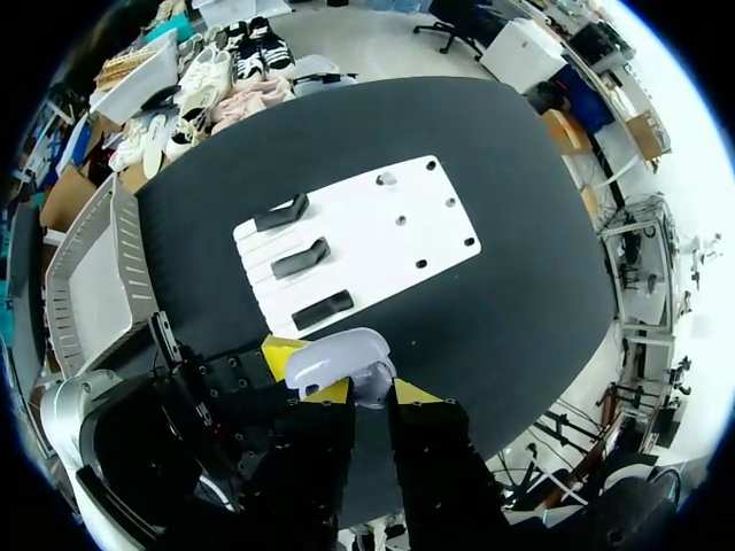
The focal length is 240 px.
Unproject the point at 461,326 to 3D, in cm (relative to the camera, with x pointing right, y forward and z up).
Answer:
(12.2, 31.6, -5.3)

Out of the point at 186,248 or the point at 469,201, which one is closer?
the point at 186,248

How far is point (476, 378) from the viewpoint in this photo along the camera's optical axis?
32.0cm

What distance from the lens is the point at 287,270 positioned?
25.0cm

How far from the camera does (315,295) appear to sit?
0.279 m

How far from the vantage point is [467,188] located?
326 mm

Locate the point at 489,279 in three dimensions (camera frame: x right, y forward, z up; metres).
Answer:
(0.171, 0.326, 0.013)

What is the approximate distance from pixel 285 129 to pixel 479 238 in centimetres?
33.1

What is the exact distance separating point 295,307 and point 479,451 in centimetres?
38.4

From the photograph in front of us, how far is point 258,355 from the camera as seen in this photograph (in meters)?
0.105

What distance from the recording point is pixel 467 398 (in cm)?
31.8

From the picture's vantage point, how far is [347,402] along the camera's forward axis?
0.090 m

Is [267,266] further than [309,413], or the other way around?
[267,266]

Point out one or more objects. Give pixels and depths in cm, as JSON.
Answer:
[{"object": "case lid", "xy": [334, 354], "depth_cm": 9.6}, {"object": "earbud", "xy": [373, 388], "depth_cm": 10.8}]

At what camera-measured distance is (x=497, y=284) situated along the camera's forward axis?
0.328 m

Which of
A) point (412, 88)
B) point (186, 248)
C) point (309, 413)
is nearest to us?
point (309, 413)

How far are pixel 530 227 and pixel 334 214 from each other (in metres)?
0.323

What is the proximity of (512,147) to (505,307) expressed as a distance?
30.7 cm
